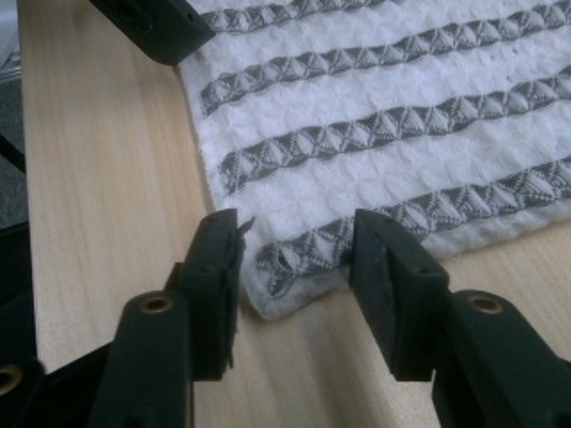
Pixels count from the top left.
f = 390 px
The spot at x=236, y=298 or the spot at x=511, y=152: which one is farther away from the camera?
the spot at x=511, y=152

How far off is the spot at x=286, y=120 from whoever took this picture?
5.6 inches

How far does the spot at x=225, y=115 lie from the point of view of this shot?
5.6 inches

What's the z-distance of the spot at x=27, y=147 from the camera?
5.3 inches

